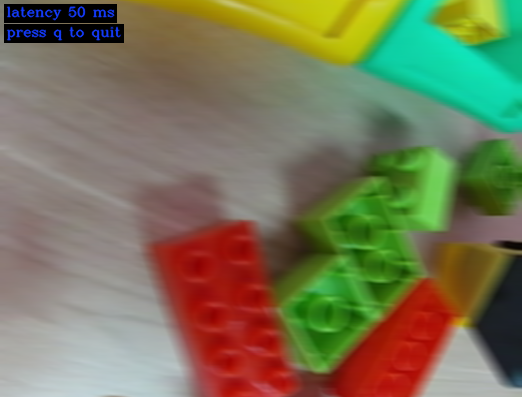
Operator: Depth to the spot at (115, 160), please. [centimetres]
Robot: 14.3 cm
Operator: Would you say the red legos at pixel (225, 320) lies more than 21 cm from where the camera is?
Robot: no
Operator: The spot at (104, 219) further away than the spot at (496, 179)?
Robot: no
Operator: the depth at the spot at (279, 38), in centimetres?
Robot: 14.3 cm
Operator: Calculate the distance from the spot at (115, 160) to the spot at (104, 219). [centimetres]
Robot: 1.9 cm
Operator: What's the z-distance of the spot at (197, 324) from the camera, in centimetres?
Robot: 13.2 cm
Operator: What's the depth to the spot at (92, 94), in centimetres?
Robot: 13.9 cm
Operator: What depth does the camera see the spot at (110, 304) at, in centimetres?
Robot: 13.9 cm
